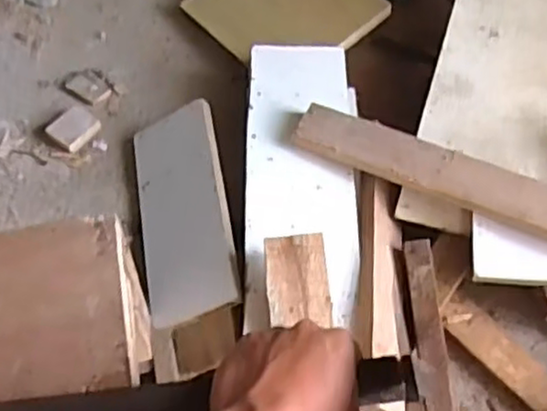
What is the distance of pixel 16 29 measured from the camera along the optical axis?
3.249 feet

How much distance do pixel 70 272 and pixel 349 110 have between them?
16.55 inches

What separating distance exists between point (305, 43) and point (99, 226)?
0.450 m

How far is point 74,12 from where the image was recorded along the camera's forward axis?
3.313ft

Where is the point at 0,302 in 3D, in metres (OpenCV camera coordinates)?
(-0.202, 0.071, 0.537)

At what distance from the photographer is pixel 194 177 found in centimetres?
79.8

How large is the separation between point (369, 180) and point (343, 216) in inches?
2.22

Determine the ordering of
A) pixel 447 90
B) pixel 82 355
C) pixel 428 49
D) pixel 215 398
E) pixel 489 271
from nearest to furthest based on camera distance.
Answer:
pixel 215 398
pixel 82 355
pixel 489 271
pixel 447 90
pixel 428 49

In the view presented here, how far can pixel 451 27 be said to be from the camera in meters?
0.849

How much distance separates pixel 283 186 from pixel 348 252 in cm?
10.8

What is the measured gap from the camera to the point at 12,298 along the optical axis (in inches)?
21.12

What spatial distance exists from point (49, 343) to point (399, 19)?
64.0 cm

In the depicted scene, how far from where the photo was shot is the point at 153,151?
2.760 feet

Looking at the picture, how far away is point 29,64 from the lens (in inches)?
37.58

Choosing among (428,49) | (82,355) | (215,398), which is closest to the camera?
(215,398)

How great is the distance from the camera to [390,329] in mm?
702

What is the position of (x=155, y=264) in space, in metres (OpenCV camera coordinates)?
(-0.127, 0.064, 0.777)

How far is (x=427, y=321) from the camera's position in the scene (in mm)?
706

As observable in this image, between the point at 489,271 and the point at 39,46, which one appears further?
the point at 39,46

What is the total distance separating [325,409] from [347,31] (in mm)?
602

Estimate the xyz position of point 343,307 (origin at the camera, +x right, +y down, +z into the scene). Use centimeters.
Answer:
(6.9, 10.0, 70.0)
